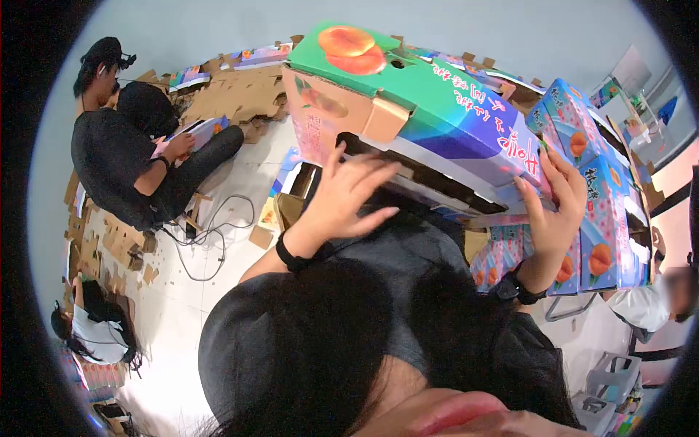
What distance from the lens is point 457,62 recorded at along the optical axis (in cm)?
100.3

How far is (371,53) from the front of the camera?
175 millimetres

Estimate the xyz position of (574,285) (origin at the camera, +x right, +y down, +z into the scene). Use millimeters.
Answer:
(402, 135, 275)

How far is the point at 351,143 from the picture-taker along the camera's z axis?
30.0 centimetres

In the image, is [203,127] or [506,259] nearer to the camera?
[506,259]

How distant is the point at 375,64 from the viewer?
17.3 cm

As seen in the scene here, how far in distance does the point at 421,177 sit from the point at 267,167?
87.8 cm

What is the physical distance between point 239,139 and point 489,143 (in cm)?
109.9

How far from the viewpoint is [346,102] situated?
0.619 ft

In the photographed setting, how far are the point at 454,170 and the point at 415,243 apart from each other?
195 mm

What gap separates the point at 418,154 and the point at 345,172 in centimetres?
10.0

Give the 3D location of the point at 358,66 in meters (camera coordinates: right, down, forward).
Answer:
(-0.008, -0.135, 0.169)

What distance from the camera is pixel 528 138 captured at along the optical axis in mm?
204

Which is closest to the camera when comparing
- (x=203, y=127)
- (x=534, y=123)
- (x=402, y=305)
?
(x=402, y=305)

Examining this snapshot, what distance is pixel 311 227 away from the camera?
31.2 centimetres

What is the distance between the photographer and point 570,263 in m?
0.296

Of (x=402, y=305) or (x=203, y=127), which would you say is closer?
(x=402, y=305)

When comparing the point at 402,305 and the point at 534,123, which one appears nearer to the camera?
the point at 402,305

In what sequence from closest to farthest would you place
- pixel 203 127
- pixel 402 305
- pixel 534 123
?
pixel 402 305 → pixel 534 123 → pixel 203 127

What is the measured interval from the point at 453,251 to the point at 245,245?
86.1cm

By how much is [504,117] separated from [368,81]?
0.157 metres

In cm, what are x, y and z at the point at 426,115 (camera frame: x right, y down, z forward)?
(5.3, -9.0, 18.1)

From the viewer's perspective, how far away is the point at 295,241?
1.047 feet
